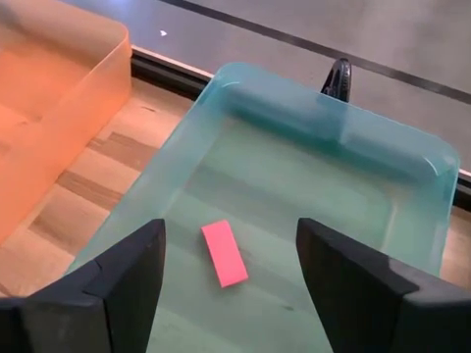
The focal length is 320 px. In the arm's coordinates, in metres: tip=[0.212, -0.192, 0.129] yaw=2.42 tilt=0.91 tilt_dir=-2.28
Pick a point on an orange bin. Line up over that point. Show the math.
Orange bin: at (8, 81)
Going straight down, the gripper lands at: (221, 306)
Error right in the image ~ -0.223 m
Error up in the image ~ 0.222 m
Image right, in the arm's axes = (cos(yaw), sin(yaw)) = (cos(2.42), sin(2.42)) = (-0.751, 0.661)
Image up, in the arm's axes = (-sin(yaw), cos(yaw)) = (-0.661, -0.751)
Move = error right * image right + error up * image up = -0.223 * (-0.751, 0.661) + 0.222 * (-0.661, -0.751) = (0.021, -0.314) m
Target = tip + move = (0.212, -0.192) + (0.021, -0.314) = (0.233, -0.506) m
Distance to move = sqrt(0.021**2 + (-0.314)**2) = 0.315 m
Already lined up (within 0.02 m)? 0.315 >= 0.02, so no
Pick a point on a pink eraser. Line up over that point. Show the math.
Pink eraser: at (231, 269)
Going straight down, the gripper lands at: (221, 306)
Error right in the image ~ 0.007 m
Error up in the image ~ 0.024 m
Image right, in the arm's axes = (cos(yaw), sin(yaw)) = (cos(2.42), sin(2.42)) = (-0.751, 0.661)
Image up, in the arm's axes = (-sin(yaw), cos(yaw)) = (-0.661, -0.751)
Move = error right * image right + error up * image up = 0.007 * (-0.751, 0.661) + 0.024 * (-0.661, -0.751) = (-0.021, -0.013) m
Target = tip + move = (0.212, -0.192) + (-0.021, -0.013) = (0.191, -0.205) m
Distance to move = sqrt((-0.021)**2 + (-0.013)**2) = 0.025 m
Already lined up (within 0.02 m)? 0.025 >= 0.02, so no
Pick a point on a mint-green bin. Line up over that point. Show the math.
Mint-green bin: at (276, 156)
Going straight down, the gripper lands at: (221, 306)
Error right in the image ~ 0.053 m
Error up in the image ~ 0.129 m
Image right, in the arm's axes = (cos(yaw), sin(yaw)) = (cos(2.42), sin(2.42)) = (-0.751, 0.661)
Image up, in the arm's axes = (-sin(yaw), cos(yaw)) = (-0.661, -0.751)
Move = error right * image right + error up * image up = 0.053 * (-0.751, 0.661) + 0.129 * (-0.661, -0.751) = (-0.125, -0.062) m
Target = tip + move = (0.212, -0.192) + (-0.125, -0.062) = (0.087, -0.254) m
Distance to move = sqrt((-0.125)**2 + (-0.062)**2) = 0.140 m
Already lined up (within 0.02 m)? 0.140 >= 0.02, so no
